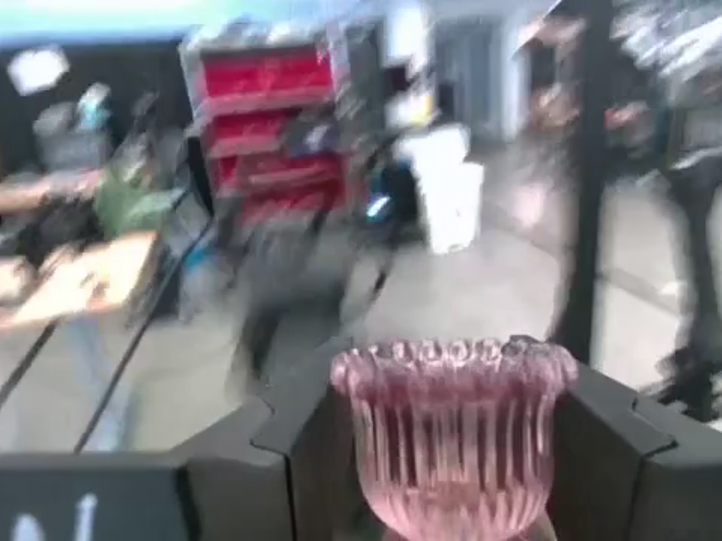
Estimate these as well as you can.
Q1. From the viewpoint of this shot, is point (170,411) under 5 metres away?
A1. Yes.

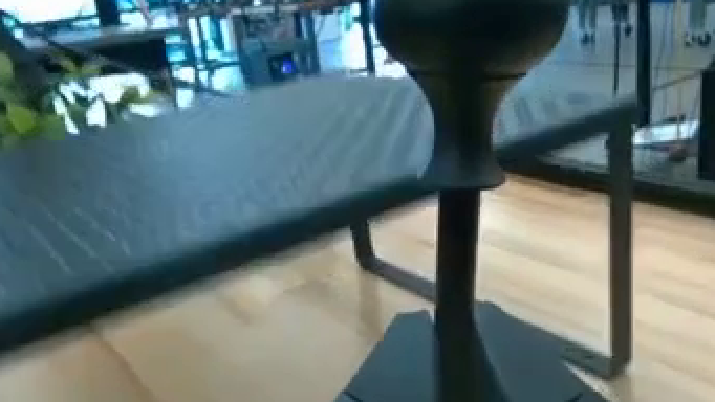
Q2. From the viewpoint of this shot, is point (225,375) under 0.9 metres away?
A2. Yes.

